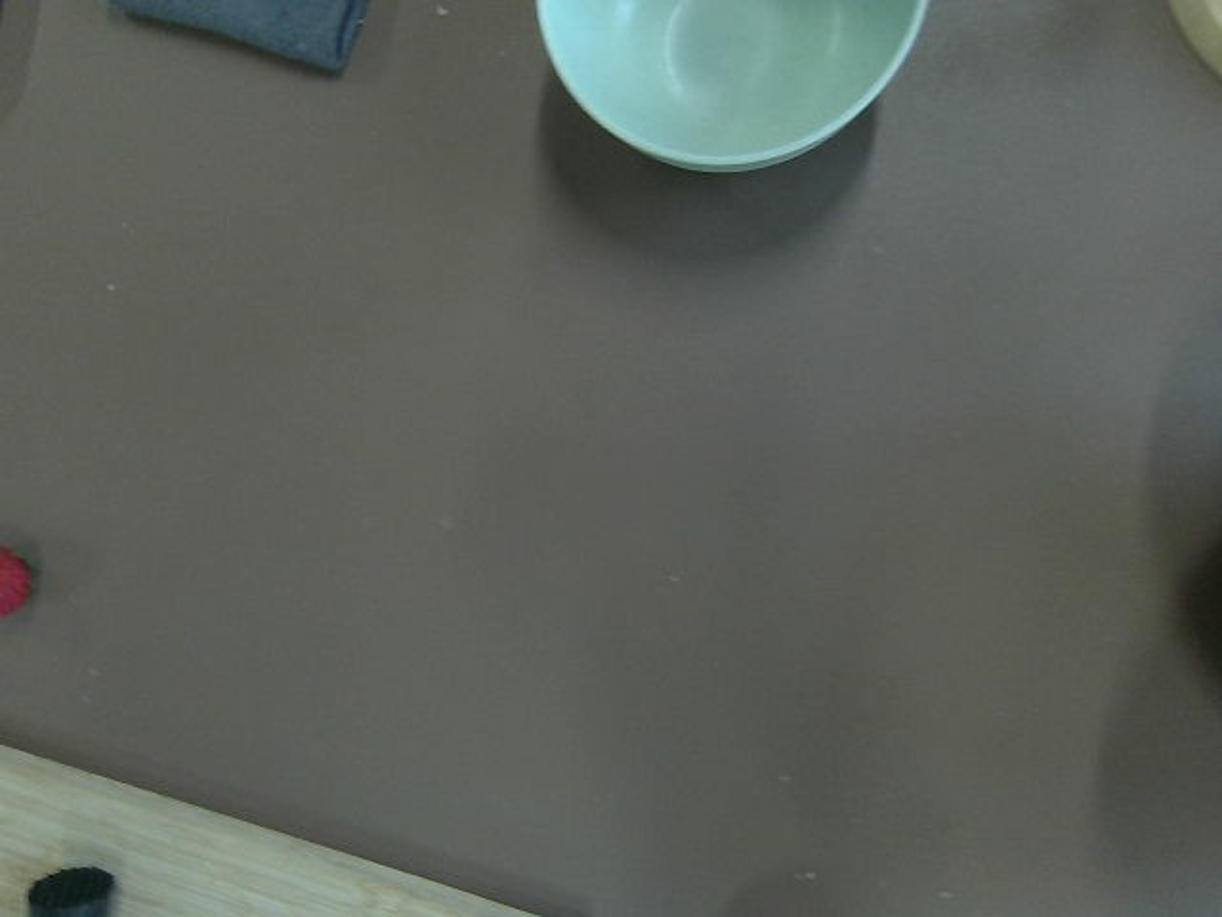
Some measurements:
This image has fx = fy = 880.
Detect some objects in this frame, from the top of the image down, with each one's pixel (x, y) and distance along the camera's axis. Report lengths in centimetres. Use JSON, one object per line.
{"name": "mint green bowl", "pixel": [695, 85], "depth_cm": 35.4}
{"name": "red raspberry", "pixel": [16, 575], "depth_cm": 39.4}
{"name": "light wooden board", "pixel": [167, 856], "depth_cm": 39.3}

